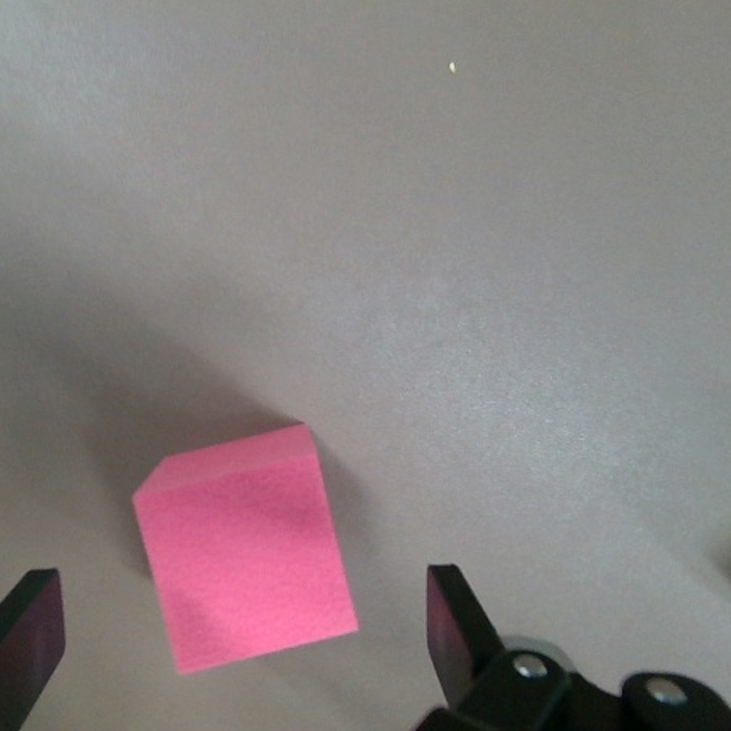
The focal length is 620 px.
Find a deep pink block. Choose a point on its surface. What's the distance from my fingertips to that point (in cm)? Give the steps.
Where the fingertips would meet: at (246, 575), depth ~ 16.4 cm
Deep pink block: at (235, 522), depth ~ 19.2 cm
Ahead = object depth - fingertip depth = 19.2 - 16.4 = 2.8 cm
Right of the fingertips ~ -0.5 cm
Down from the fingertips ~ -0.6 cm
Straight-line distance = sqrt(ahead**2 + right**2 + down**2) = sqrt(2.8**2 + (-0.5)**2 + (-0.6)**2) = 2.9 cm
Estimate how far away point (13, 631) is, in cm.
12.1
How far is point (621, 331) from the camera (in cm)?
25.0
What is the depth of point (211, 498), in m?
0.192
